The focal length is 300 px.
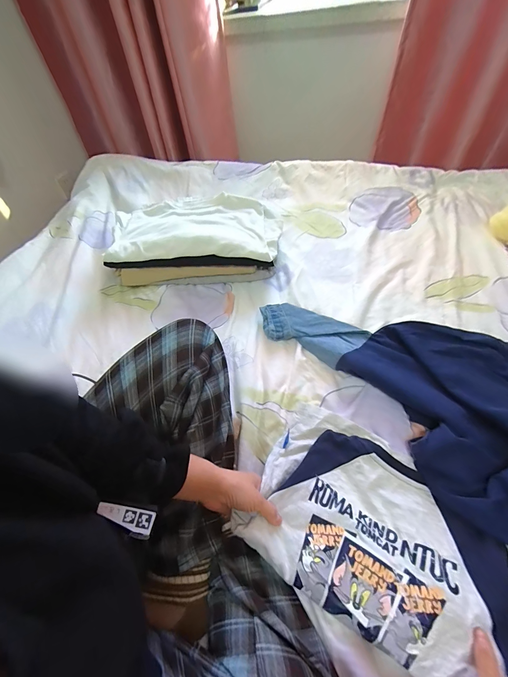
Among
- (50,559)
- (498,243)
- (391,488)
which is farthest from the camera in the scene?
(498,243)

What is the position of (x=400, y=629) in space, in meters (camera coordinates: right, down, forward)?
(0.173, 0.346, 0.345)

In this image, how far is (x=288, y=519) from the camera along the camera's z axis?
1.345ft

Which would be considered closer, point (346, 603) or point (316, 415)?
point (346, 603)

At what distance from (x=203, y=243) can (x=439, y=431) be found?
58.2 centimetres

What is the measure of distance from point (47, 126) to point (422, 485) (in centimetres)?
140.9

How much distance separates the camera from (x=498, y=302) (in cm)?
64.6

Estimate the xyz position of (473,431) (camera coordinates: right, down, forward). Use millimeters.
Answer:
(338, 146, 472)

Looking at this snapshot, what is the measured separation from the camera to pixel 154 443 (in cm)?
35.6

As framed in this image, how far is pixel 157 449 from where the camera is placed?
34.4 cm

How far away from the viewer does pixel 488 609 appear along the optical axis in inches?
14.12

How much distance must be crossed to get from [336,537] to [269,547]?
96 mm

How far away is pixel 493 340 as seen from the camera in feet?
1.952

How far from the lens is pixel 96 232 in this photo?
2.820 ft

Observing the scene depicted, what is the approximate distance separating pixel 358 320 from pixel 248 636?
550mm

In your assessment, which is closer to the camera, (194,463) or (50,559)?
(50,559)

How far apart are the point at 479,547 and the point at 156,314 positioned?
699 mm

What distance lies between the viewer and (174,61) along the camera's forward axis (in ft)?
4.698

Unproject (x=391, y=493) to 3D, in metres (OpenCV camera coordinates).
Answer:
(0.204, 0.233, 0.445)

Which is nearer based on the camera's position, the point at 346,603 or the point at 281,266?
the point at 346,603

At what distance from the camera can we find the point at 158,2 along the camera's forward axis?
155.2 cm

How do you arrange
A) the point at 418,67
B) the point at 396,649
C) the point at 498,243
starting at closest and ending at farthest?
the point at 396,649, the point at 498,243, the point at 418,67

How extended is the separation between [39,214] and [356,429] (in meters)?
1.659
